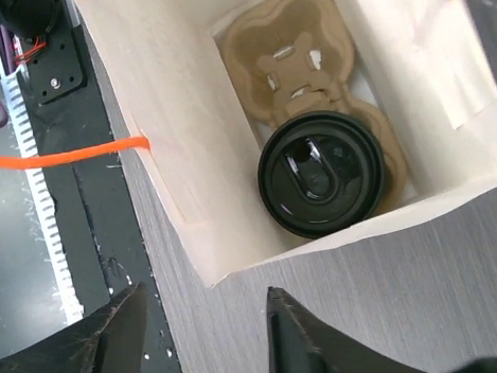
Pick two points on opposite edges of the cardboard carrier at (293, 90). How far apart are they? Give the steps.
Real size ≈ 12.3 cm
Edges: (138, 154), (470, 18)
Size in pixels = sqrt((470 - 138)^2 + (154 - 18)^2) = 359 px
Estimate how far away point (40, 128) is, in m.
0.50
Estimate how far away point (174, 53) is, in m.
0.26
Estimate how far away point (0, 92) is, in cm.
51.6
